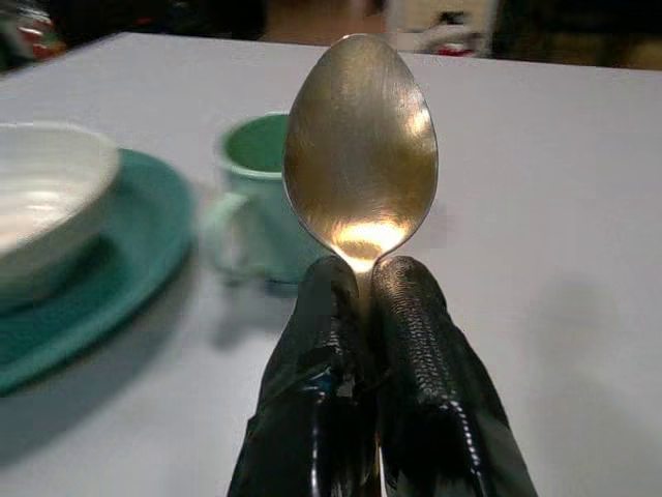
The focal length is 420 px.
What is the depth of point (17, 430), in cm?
19.3
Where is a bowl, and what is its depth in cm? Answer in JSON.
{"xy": [58, 166], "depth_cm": 28.2}
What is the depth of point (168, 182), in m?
0.296
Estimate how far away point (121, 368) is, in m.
0.216
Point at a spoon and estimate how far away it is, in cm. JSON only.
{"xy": [359, 163], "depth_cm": 11.5}
